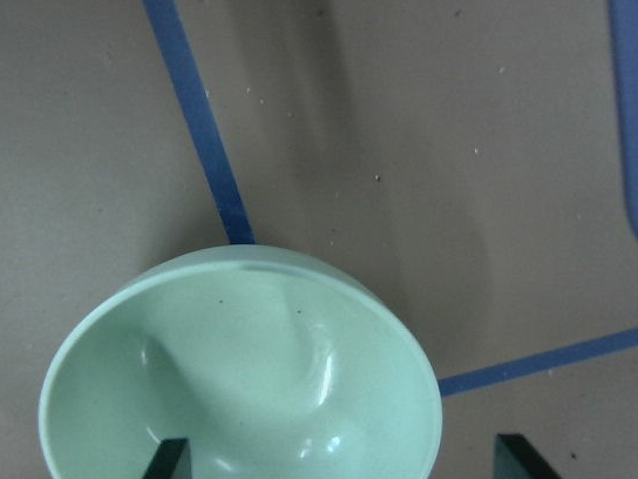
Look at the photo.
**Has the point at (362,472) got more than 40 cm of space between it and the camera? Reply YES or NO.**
NO

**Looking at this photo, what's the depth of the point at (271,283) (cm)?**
Roughly 21.6 cm from the viewpoint.

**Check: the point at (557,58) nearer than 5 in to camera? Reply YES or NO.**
NO

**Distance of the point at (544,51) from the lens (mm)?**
That's 198 mm.

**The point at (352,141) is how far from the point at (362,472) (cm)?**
Close to 12.8 cm.

